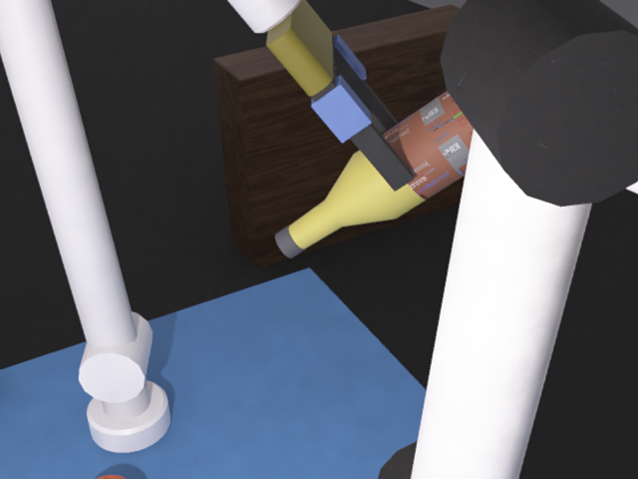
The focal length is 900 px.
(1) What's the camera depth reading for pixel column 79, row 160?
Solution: ~33.1 in
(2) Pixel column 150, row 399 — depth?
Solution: ~40.4 in
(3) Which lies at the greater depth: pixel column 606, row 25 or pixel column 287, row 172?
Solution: pixel column 287, row 172
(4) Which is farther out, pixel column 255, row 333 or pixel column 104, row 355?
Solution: pixel column 255, row 333
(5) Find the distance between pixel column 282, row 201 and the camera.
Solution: ~103.6 in
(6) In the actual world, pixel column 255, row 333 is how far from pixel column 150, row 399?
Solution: ~7.9 in
